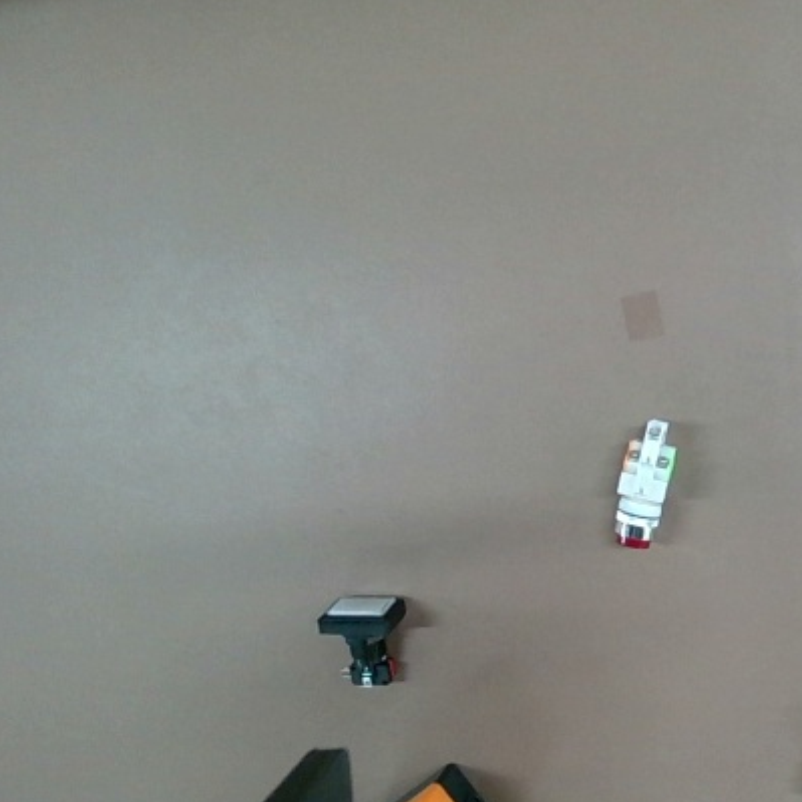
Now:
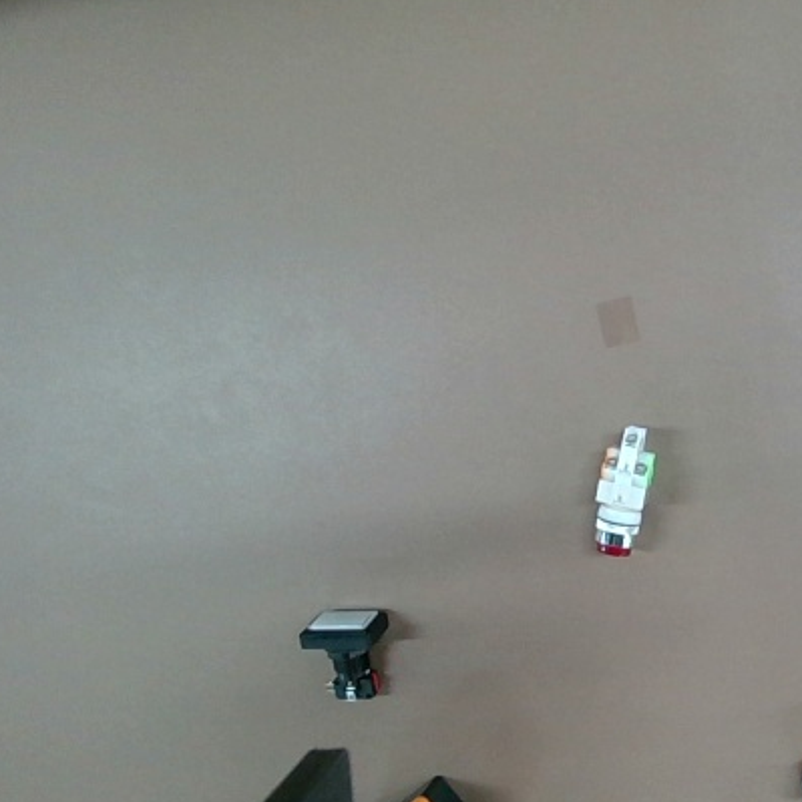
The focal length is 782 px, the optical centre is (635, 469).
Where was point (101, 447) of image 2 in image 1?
[123, 429]
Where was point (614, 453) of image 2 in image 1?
[636, 446]
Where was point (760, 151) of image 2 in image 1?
[789, 150]
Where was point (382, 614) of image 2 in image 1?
[400, 601]
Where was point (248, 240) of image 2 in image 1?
[275, 226]
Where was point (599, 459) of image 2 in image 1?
[622, 451]
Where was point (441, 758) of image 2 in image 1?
[455, 745]
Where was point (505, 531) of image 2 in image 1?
[525, 521]
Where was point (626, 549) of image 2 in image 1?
[645, 542]
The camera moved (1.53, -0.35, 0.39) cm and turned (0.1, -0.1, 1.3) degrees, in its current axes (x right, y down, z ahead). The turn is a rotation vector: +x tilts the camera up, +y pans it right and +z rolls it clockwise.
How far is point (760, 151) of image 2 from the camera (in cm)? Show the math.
Match in image 1: (789, 150)
Lens distortion: small
Corrected for the turn = (789, 150) rotated by (-0.1, 0.1, -1.3) degrees = (783, 148)
Disparity in x = 783 − 760 = 23 px
Pixels from centre = 783 − 635 = 148 px
Depth = (focal length × move right − pixels from centre × move ahead) ÷ disparity = (782 × 1.53 − 148 × 0.39) ÷ 23 = (1196.46 − 57.72) ÷ 23 = 1138.74 ÷ 23 = 49.5 cm
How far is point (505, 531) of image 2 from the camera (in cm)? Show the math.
Match in image 1: (525, 521)
Lens distortion: small
Corrected for the turn = (525, 521) rotated by (-0.1, 0.1, -1.3) degrees = (528, 525)
Disparity in x = 528 − 505 = 23 px
Pixels from centre = 528 − 635 = -107 px
Depth = (focal length × move right − pixels from centre × move ahead) ÷ disparity = (782 × 1.53 − (-107) × 0.39) ÷ 23 = (1196.46 − (-41.73)) ÷ 23 = 1238.19 ÷ 23 = 53.8 cm
